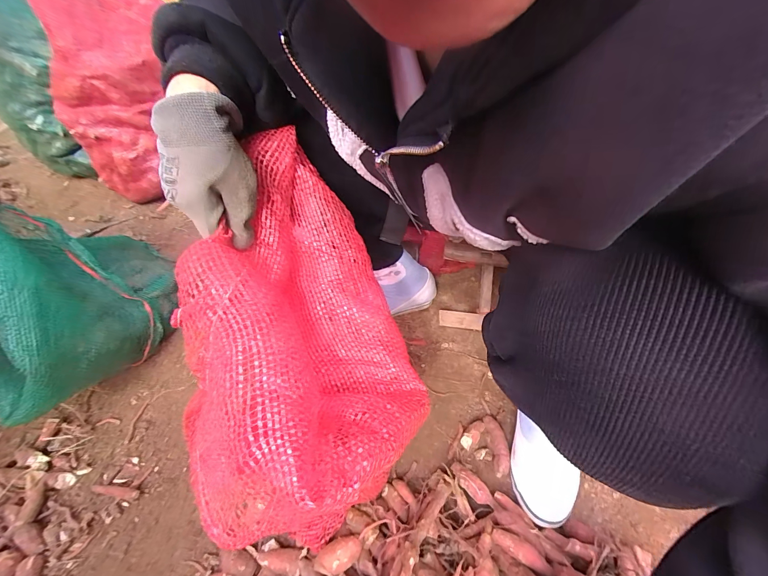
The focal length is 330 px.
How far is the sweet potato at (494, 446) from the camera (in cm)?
49.3
